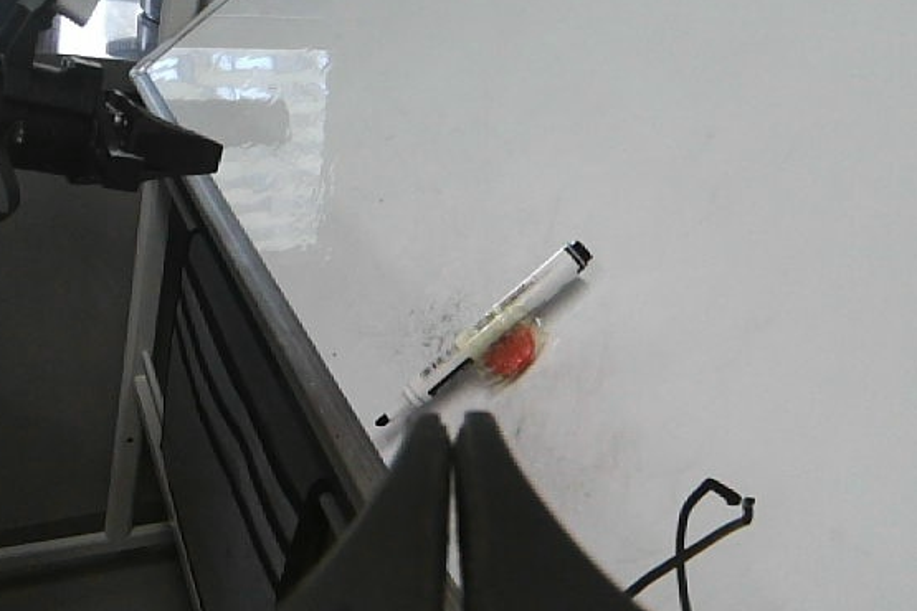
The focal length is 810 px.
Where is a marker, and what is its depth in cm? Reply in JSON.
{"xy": [547, 279], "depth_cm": 42.5}
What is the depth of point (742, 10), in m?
0.48
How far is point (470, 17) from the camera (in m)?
0.63
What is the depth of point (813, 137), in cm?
40.1
